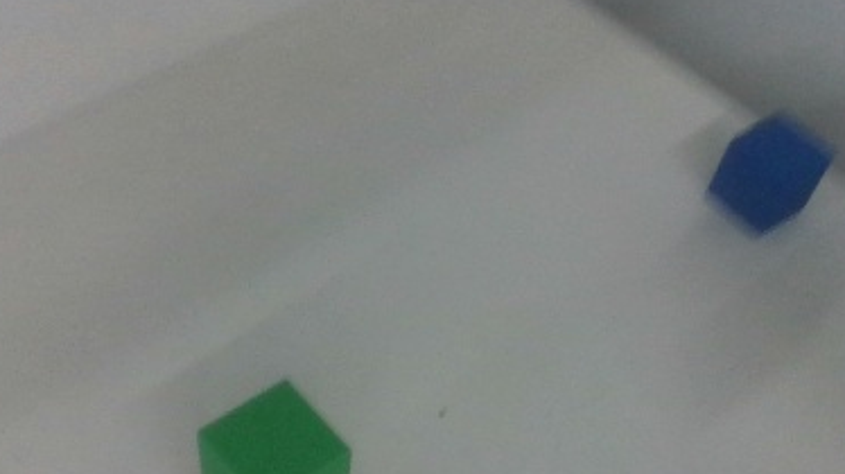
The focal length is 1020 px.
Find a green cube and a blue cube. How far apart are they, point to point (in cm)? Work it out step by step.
Green cube: at (274, 452), depth ≈ 43.6 cm
Blue cube: at (769, 170), depth ≈ 67.8 cm
Difference across the image ≈ 34.2 cm
Depth difference = 67.8 - 43.6 = 24.2 cm
Straight-line distance = √(difference across the image² + depth difference²) = √(34.2² + 24.2²) = 41.9 cm
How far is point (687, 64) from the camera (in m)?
0.97
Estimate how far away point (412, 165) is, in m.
0.72
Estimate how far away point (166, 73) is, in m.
0.75
